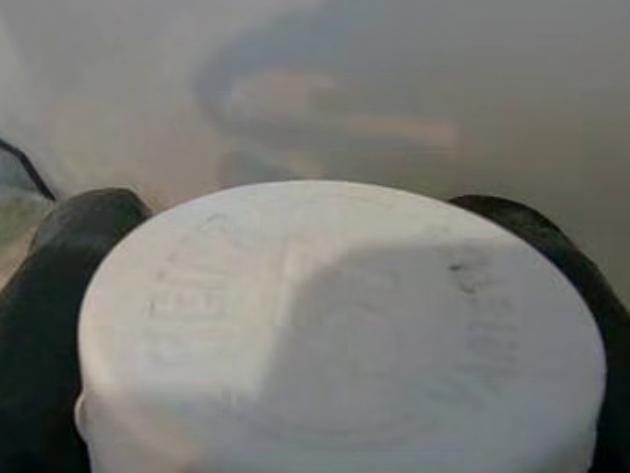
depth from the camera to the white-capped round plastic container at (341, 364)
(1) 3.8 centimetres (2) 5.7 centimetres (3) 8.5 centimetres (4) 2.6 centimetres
2
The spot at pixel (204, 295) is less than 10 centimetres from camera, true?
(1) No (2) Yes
2
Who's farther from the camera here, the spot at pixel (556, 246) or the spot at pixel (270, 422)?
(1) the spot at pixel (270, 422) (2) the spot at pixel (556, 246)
2
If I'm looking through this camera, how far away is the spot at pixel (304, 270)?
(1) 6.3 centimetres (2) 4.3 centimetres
1
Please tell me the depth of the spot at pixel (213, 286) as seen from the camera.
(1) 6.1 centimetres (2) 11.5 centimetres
1
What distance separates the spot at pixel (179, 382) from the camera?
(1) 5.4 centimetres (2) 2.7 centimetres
1
